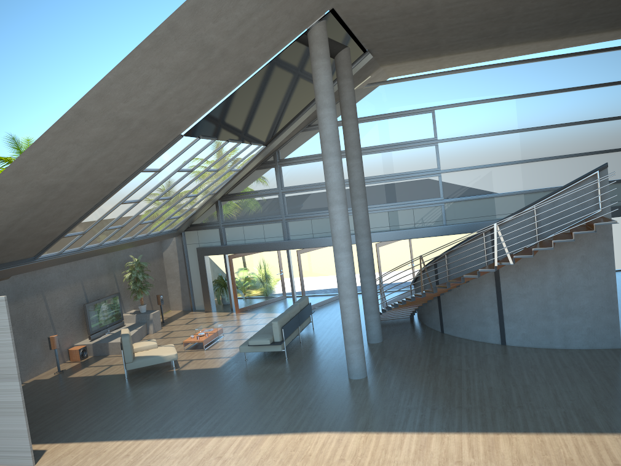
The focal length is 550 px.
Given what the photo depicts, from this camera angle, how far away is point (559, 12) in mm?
12427

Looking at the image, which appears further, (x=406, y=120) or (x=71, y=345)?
(x=406, y=120)

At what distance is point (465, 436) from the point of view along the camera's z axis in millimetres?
7936

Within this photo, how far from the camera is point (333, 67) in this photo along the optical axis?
1320cm

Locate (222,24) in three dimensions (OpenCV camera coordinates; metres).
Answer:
(-1.33, -3.13, 8.20)

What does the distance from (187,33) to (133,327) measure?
10.8 m

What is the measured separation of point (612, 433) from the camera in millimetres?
7498

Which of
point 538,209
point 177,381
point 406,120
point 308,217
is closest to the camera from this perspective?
point 538,209

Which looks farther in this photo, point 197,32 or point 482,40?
point 482,40

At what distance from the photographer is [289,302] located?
62.4 feet

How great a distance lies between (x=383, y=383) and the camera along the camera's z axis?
10.4 meters

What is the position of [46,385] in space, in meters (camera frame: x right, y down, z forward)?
(-6.23, 3.59, 12.88)

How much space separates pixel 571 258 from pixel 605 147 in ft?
21.3

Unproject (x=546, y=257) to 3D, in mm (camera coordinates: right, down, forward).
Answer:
(4750, 501, 10949)

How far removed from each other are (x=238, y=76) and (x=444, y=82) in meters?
7.82

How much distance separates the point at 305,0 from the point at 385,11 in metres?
2.30

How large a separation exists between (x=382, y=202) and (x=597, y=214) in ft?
22.8

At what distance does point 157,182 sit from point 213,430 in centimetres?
614

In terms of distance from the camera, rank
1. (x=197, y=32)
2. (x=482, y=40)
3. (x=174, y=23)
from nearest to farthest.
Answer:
(x=174, y=23) < (x=197, y=32) < (x=482, y=40)

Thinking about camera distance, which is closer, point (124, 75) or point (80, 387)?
point (124, 75)

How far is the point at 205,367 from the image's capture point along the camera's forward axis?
1274cm

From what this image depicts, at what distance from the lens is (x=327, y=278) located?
59.4 feet

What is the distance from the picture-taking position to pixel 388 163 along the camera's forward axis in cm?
1642
